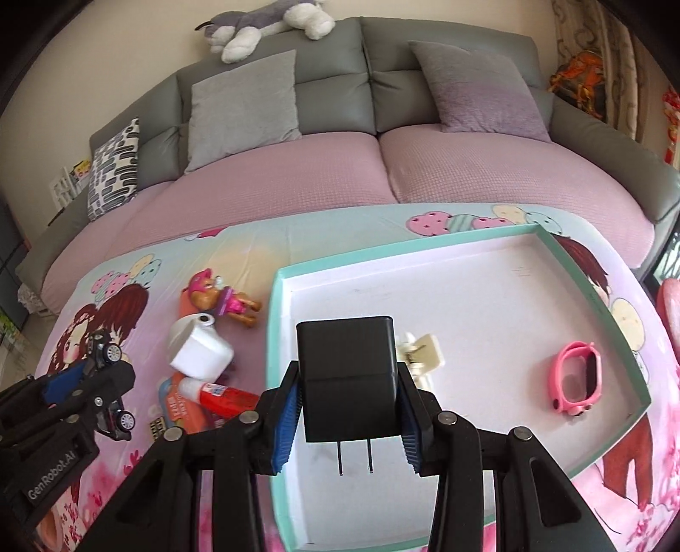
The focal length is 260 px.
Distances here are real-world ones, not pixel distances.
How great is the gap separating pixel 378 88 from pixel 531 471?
0.991 m

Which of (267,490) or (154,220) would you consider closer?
(267,490)

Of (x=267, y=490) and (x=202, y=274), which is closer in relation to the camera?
(x=267, y=490)

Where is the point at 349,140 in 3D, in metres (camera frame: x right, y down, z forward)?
(0.014, -0.442, 0.627)

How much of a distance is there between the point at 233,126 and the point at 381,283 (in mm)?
729

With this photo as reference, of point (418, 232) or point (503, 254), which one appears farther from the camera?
point (418, 232)

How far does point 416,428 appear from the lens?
73mm

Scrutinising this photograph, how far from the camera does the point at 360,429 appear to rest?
0.092m

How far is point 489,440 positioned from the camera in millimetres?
68

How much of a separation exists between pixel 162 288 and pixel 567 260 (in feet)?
1.604

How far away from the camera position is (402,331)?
20.7 cm

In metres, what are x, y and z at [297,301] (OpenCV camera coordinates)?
(-0.044, 0.002, 0.244)

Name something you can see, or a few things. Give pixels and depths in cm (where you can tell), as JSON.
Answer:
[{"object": "red tube", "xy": [225, 397], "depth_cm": 16.9}, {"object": "black plug adapter", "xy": [349, 377], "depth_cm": 9.8}, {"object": "cream hair clip", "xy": [420, 352], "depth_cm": 14.6}, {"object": "teal-rimmed tray", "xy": [272, 339], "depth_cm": 19.0}, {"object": "pink toy pup", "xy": [225, 297], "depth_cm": 21.6}, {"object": "plush toy", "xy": [264, 25]}]

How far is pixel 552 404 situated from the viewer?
13.9cm

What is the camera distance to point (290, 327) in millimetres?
227

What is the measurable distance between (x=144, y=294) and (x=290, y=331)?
0.827 ft

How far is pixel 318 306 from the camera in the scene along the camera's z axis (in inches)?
9.32

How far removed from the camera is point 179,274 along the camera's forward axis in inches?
12.14
